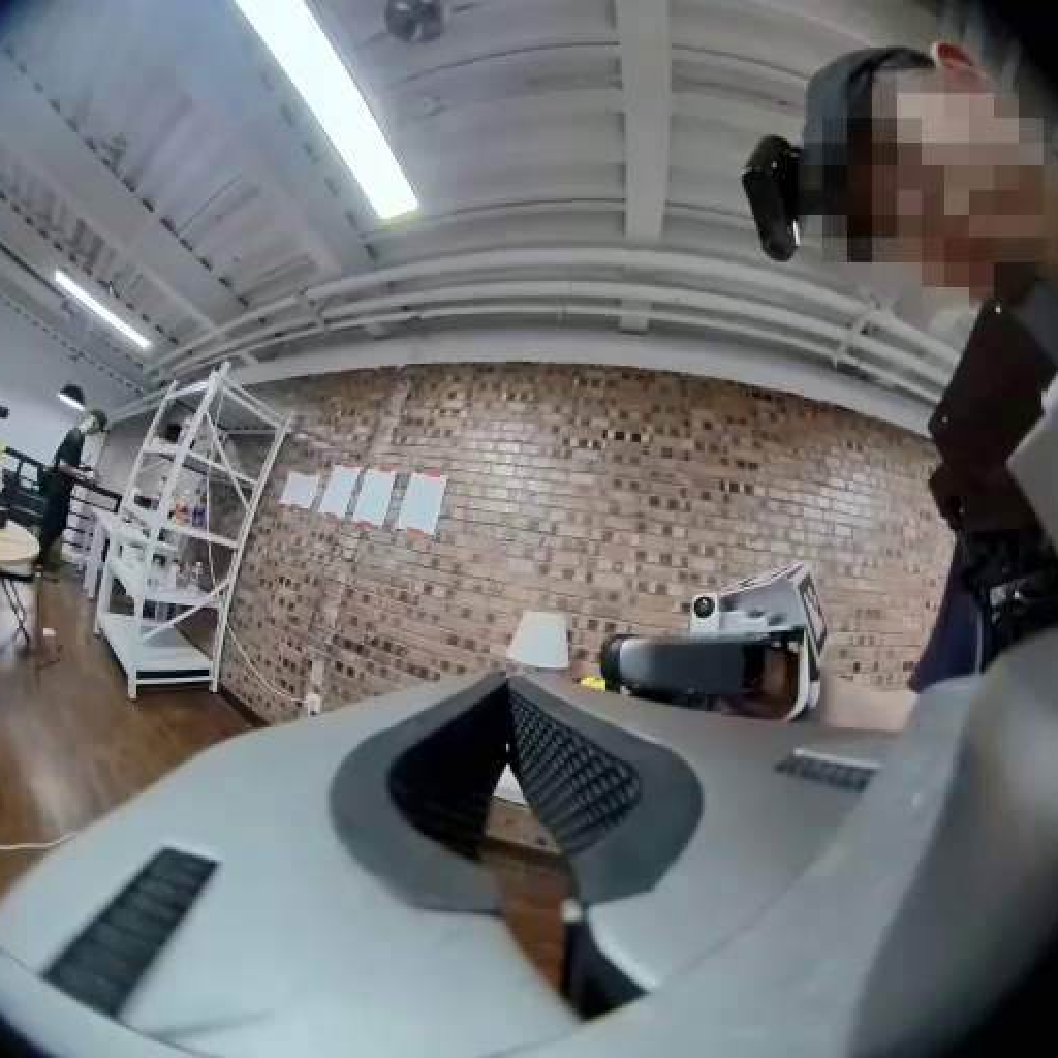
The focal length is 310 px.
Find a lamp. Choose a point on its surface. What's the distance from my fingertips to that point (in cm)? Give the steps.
Where the fingertips would meet: at (516, 659), depth ≈ 11.0 cm
Lamp: at (536, 641), depth ≈ 96.7 cm
Forward = object depth − fingertip depth = 96.7 − 11.0 = 85.7 cm
Right of the fingertips ≈ 12.6 cm
Down from the fingertips ≈ 35.4 cm
Total distance = √(forward² + right² + down²) = √(85.7² + 12.6² + 35.4²) = 93.6 cm
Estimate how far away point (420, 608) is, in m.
1.347
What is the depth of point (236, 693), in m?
1.441
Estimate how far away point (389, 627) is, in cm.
135.5
